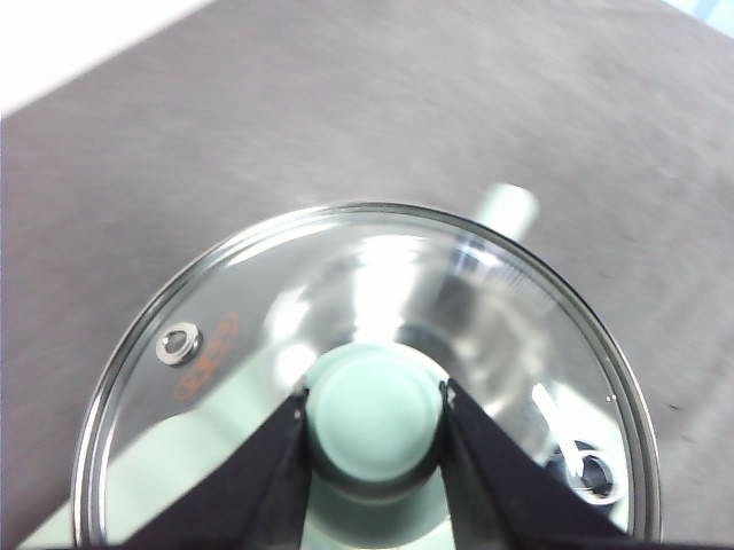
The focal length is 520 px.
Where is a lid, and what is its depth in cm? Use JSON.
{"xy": [396, 280], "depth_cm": 16.8}
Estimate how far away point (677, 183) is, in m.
0.538
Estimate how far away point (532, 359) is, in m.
0.153
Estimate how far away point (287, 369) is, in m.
0.152
